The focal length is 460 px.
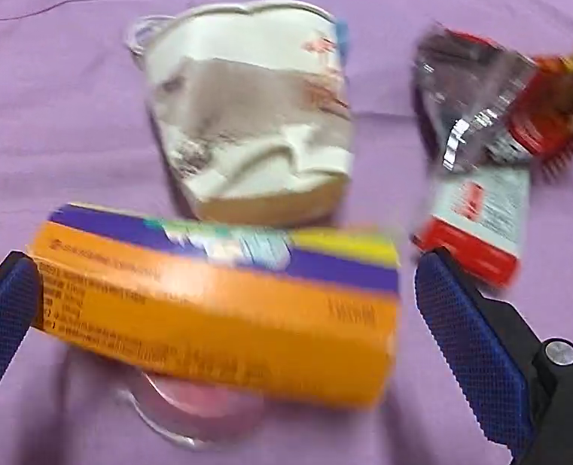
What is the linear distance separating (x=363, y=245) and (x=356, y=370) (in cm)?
3.6

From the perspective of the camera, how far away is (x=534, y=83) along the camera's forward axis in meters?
0.168

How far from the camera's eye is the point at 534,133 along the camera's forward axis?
190 millimetres

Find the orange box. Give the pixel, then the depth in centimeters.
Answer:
(220, 313), 10.9 centimeters

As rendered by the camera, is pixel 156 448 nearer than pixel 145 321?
No

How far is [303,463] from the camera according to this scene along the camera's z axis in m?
0.142

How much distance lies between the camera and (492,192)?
18.5cm

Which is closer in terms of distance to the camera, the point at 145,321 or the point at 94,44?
the point at 145,321

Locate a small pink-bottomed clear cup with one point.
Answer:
[202,414]

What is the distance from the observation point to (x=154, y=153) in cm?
19.6

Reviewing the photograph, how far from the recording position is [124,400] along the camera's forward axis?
0.468 ft

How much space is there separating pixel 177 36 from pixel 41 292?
0.119 meters

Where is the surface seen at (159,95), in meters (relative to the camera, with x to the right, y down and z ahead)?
(-0.050, -0.053, 0.172)

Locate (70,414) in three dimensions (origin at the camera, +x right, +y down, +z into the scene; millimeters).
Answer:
(-69, 65, 136)

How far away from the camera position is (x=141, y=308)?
110mm

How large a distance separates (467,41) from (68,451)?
8.55 inches

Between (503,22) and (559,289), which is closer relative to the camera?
(559,289)

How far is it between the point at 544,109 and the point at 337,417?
15.7cm

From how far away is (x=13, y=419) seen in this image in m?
0.130
